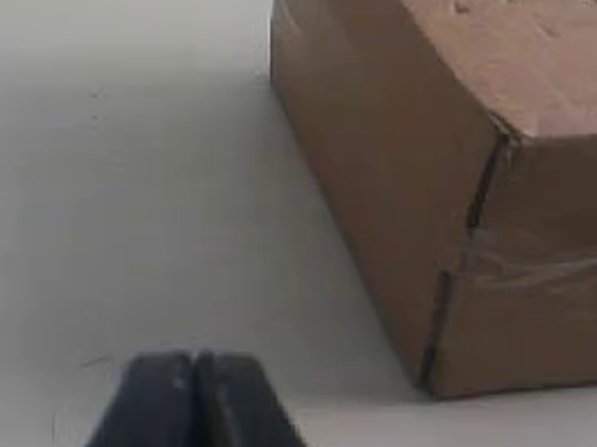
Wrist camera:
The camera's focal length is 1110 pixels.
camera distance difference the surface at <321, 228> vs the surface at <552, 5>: 6.9 cm.
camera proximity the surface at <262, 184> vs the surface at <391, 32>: The surface at <391, 32>.
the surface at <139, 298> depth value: 38.3 cm.
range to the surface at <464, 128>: 31.1 cm.
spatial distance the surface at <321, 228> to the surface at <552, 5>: 12.1 cm.
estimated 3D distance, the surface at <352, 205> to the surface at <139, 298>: 8.3 cm.
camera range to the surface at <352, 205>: 40.1 cm.
